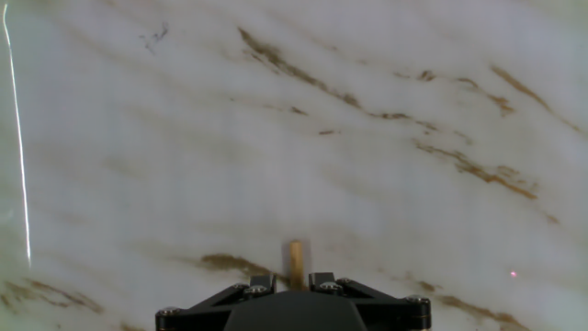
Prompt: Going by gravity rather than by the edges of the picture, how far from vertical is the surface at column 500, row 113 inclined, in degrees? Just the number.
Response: 90

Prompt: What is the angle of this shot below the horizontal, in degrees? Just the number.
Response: 87

